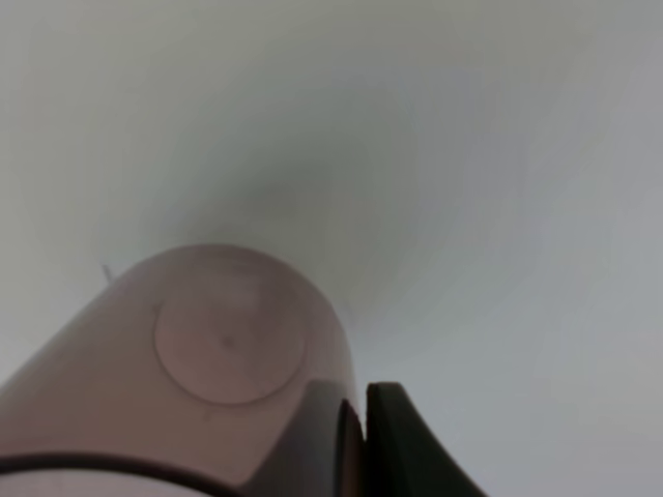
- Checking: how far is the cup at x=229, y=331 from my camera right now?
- 177 mm
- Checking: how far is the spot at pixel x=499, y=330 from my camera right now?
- 188 mm
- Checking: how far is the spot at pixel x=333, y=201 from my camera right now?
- 177 mm
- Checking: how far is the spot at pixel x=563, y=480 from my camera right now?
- 203 mm
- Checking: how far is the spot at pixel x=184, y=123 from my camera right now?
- 171 mm
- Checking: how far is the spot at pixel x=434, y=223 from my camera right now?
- 178 mm
